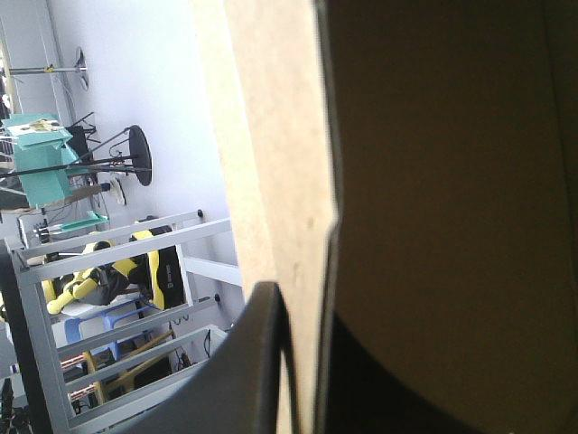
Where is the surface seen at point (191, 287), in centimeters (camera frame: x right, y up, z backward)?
(-72.5, -72.3, -349.1)

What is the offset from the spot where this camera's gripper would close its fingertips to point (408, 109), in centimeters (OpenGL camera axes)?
(3.3, 5.5, -0.4)

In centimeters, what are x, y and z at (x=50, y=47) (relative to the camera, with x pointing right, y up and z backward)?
(-265.9, 166.8, -511.5)

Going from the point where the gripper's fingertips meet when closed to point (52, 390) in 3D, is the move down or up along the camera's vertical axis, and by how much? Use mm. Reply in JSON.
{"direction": "down", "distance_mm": 648}

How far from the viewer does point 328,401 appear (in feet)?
0.217

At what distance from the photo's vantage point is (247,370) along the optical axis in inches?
2.96

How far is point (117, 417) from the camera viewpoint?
6.154 feet

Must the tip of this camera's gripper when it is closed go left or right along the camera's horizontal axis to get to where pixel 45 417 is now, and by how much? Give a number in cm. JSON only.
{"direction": "left", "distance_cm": 81.3}

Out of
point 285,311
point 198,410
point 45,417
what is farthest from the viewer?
point 45,417

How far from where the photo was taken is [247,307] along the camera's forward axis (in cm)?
9.9

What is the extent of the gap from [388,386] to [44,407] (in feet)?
5.946

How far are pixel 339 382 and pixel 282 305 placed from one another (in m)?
0.033

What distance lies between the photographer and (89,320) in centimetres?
393.2

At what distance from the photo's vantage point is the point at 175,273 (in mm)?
3548

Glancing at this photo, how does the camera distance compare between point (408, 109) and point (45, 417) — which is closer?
point (408, 109)

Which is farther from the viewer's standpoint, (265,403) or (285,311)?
(285,311)

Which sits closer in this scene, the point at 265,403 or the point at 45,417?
the point at 265,403

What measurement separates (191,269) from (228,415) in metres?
3.441

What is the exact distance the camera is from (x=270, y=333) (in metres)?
0.088

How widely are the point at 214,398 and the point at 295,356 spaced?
37 millimetres

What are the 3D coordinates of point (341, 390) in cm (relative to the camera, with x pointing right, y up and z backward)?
(0.9, -3.0, -6.9)

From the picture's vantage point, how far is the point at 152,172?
3757mm

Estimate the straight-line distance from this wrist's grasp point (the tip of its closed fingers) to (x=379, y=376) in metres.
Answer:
0.049

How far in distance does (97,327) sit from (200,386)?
4.353m

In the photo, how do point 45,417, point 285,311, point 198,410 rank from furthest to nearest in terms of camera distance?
1. point 45,417
2. point 285,311
3. point 198,410

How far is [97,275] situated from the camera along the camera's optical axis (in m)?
3.882

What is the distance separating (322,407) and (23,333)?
5.788 ft
